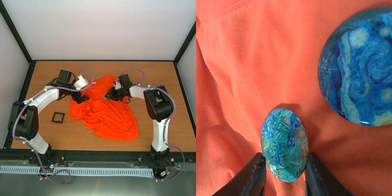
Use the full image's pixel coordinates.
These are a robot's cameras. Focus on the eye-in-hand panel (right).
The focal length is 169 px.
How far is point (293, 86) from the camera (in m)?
0.093
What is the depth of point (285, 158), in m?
0.083
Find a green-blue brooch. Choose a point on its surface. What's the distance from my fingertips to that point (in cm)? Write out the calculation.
Where the fingertips would meet: at (286, 159), depth ~ 9.6 cm
Green-blue brooch: at (284, 143), depth ~ 8.3 cm
Forward = object depth - fingertip depth = 8.3 - 9.6 = -1.3 cm
Right of the fingertips ~ -0.1 cm
Down from the fingertips ~ -1.2 cm
Total distance = sqrt(forward**2 + right**2 + down**2) = sqrt((-1.3)**2 + (-0.1)**2 + (-1.2)**2) = 1.8 cm
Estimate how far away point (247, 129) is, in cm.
13.6
